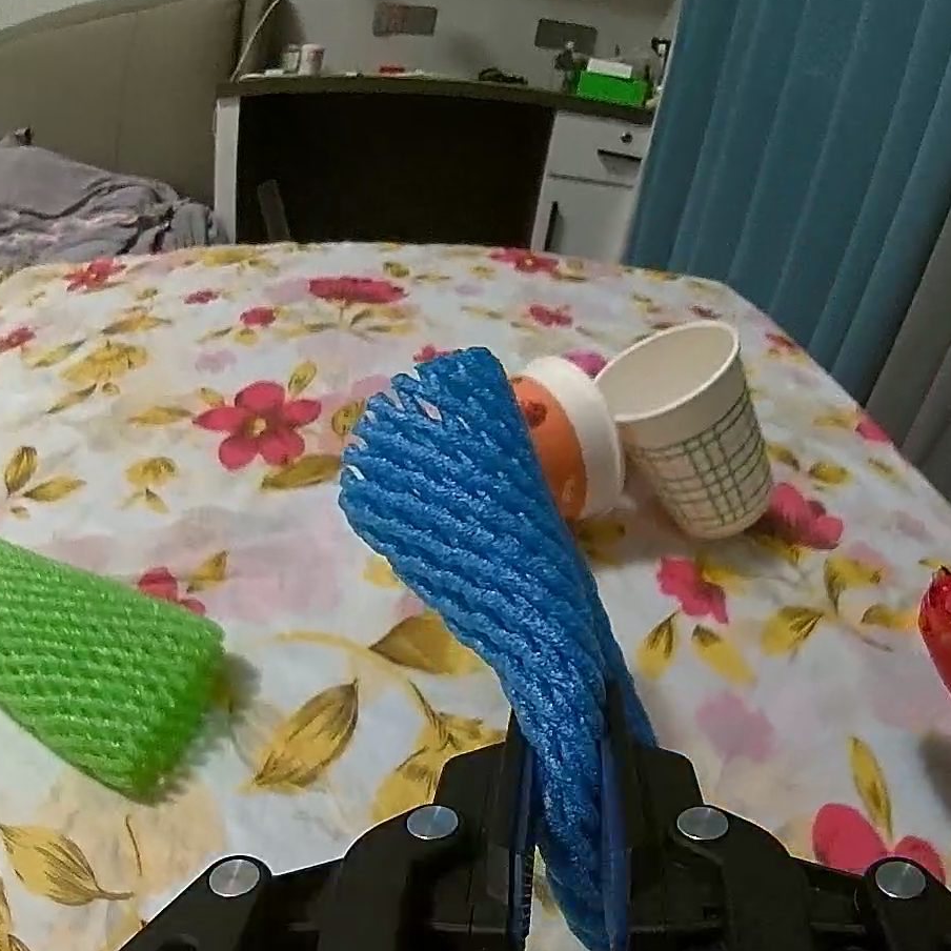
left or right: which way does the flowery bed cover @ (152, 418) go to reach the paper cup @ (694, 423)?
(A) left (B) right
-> B
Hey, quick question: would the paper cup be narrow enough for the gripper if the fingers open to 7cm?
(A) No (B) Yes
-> B
